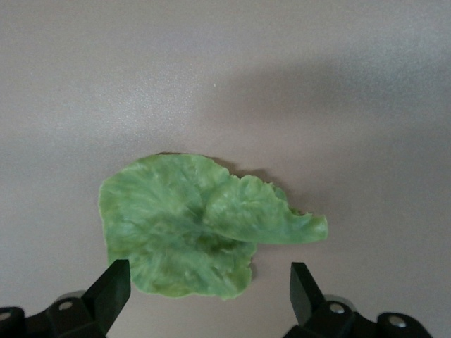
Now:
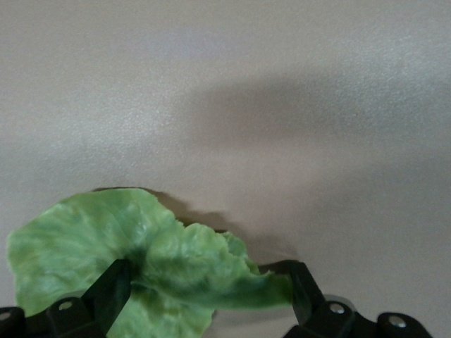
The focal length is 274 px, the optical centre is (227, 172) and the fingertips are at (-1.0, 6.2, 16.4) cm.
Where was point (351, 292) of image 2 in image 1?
[373, 232]
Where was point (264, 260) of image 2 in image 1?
[302, 205]
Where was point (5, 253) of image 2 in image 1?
[97, 201]
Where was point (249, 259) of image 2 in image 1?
[289, 204]
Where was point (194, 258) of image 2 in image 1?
[248, 204]
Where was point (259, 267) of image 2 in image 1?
[298, 210]
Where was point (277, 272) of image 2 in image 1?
[315, 213]
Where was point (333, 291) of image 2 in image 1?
[358, 230]
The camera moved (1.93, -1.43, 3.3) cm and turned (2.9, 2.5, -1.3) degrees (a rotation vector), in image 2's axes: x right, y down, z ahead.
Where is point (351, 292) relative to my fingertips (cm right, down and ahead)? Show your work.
Same point in image 1: (373, 232)
Lens distortion: small
Corrected for the turn = (373, 232) rotated by (-2.9, -2.5, 1.3) degrees = (358, 248)
Parallax in y = 248 - 292 = -44 px
Pixels from centre = 248 - 172 = 76 px
Depth = (focal length * move down - pixels from centre * move ahead) / parallax = (274 * (-1.43) - 76 * 3.3) / (-44) = (-391.82 - 250.8) / (-44) = -642.62 / (-44) = 14.6 cm
Right of the camera = (x - centre x) * depth / focal length = (351 - 227) * 14.6 / 274 = 6.6 cm
Down from the camera = (y - centre y) * depth / focal length = (292 - 172) * 14.6 / 274 = 6.4 cm
Offset = (right, down, depth) - fingertips = (6.6, 6.4, 14.6) - (-1.0, 6.2, 16.4) = (7.6, 0.2, -1.8) cm
Between the fingers? no
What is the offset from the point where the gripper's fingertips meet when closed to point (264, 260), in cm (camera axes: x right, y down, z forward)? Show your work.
Same point in image 1: (302, 205)
Lens distortion: small
Corrected for the turn = (302, 205) rotated by (-2.9, -2.5, 1.3) degrees = (289, 220)
Parallax in y = 220 - 260 = -40 px
Pixels from centre = 220 - 172 = 48 px
Depth = (focal length * move down - pixels from centre * move ahead) / parallax = (274 * (-1.43) - 48 * 3.3) / (-40) = (-391.82 - 158.4) / (-40) = -550.22 / (-40) = 13.8 cm
Right of the camera = (x - centre x) * depth / focal length = (264 - 227) * 13.8 / 274 = 1.9 cm
Down from the camera = (y - centre y) * depth / focal length = (260 - 172) * 13.8 / 274 = 4.4 cm
Offset = (right, down, depth) - fingertips = (1.9, 4.4, 13.8) - (-1.0, 6.2, 16.4) = (2.9, -1.8, -2.6) cm
Between the fingers? no
